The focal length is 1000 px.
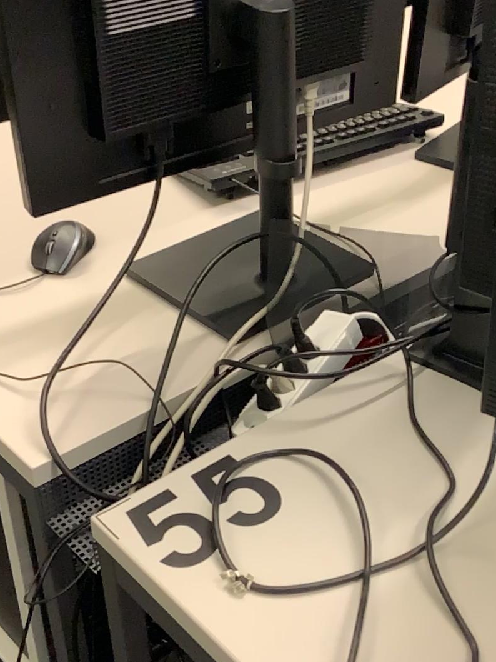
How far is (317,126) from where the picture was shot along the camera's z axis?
1.57 metres

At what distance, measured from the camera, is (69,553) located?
106 cm

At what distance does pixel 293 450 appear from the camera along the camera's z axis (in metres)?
1.03

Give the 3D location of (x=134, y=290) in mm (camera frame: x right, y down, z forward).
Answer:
(-144, -51, 1289)

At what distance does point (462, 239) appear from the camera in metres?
0.79

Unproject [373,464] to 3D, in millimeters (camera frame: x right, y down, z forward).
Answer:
(128, 136, 1010)

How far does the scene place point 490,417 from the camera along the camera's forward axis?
3.27 ft

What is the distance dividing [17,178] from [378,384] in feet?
1.54

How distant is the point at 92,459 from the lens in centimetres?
108

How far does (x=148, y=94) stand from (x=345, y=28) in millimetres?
280

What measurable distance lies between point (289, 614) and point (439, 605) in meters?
0.13

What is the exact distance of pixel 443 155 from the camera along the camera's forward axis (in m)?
1.61

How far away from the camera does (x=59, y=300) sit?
4.17ft

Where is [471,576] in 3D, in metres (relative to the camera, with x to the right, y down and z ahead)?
(0.20, 0.22, 0.88)

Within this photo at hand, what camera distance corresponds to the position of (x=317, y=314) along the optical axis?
1217 mm
